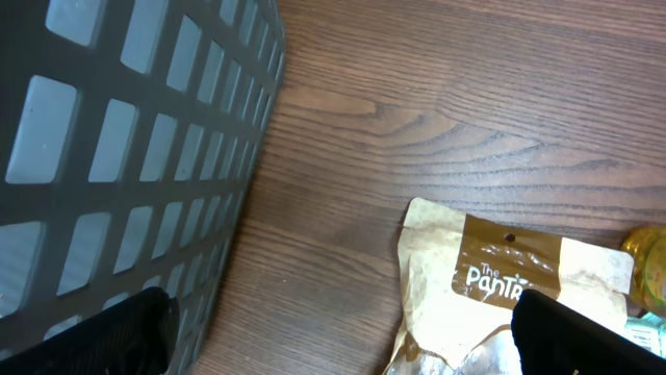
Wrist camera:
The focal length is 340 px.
Can you tell how far the surface at <219, 308> is from the camera? In inches, please. Reply in plain English.
In camera coordinates, the surface at <219, 308> has a depth of 11.8 inches.
Going by depth from the camera, is the surface at <490, 351> the nearer one relative to the surface at <355, 53>? Answer yes or no.
yes
Does the gap between the lens and the surface at <31, 300> exceed 7.5 inches? Answer yes or no.
no
Estimate the camera's range to the surface at <636, 217>. In inches, please. Reply in plain English.
Relative to the camera, the surface at <636, 217> sits at a depth of 9.8 inches.
Is the gap between the camera and the surface at <588, 283> smaller than 7 inches? Answer yes or no.
no
Guess how far the surface at <388, 81> is from the lens. In inches, please. Reply in plain English.
From the viewpoint of this photo, the surface at <388, 81> is 10.9 inches away.
how far is the surface at <588, 283> from the surface at <636, 217> in real life
In inches, please. Reply in plain English.
The actual distance between the surface at <636, 217> and the surface at <588, 283> is close to 2.7 inches.
